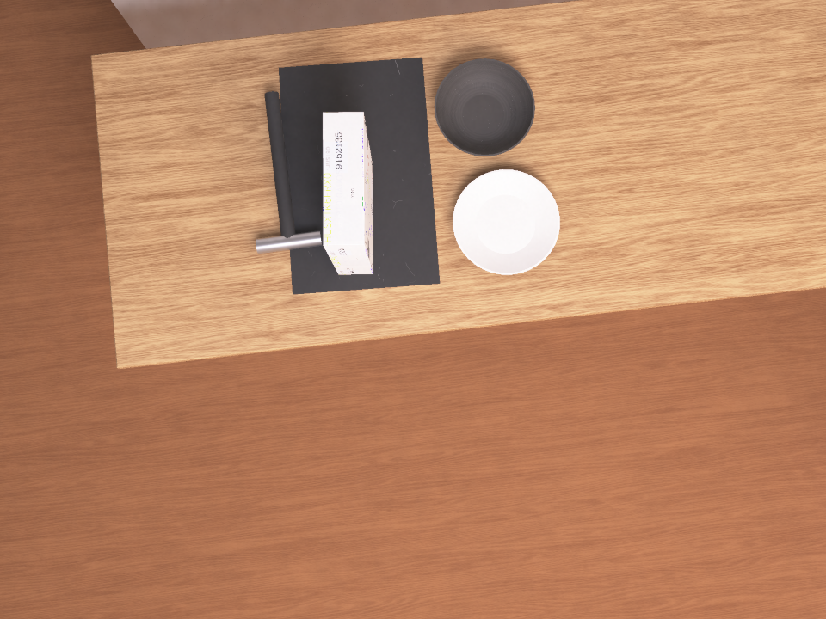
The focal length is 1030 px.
Camera-wise, the box at (348, 193) or the bowl at (484, 107), which is closer?
Answer:
box
Which is closer: the plate at (506, 222), pixel (725, 521)?
Answer:
plate at (506, 222)
closest to cam between the hammer at (282, 189) and pixel (206, 571)?
Answer:
hammer at (282, 189)
I want to know how far pixel (532, 242) is from the camera. Measure in feet. Leave out the unit.
Answer:
5.8
Pixel (342, 137) or pixel (60, 202), which one's closer?
Answer:
pixel (342, 137)
camera to pixel (490, 282) distance pls
Measure in feet. Leave out the unit.
Answer:
5.8
What's the camera depth reading for pixel (9, 341), in feet? Leave out the unit.
Answer:
8.5
